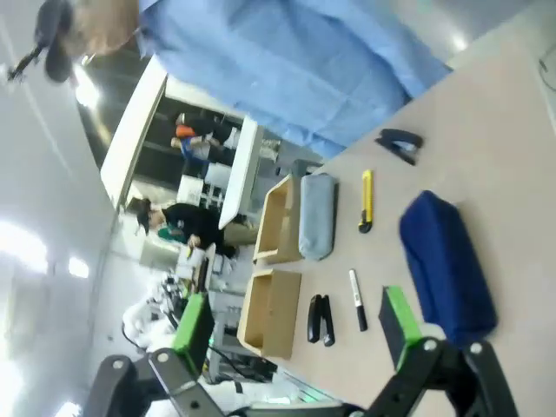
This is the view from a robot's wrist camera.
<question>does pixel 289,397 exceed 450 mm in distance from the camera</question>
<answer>Yes.</answer>
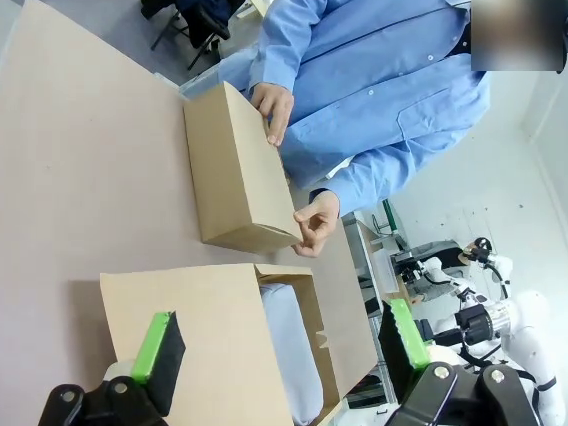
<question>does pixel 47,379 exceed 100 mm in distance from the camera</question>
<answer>Yes.</answer>
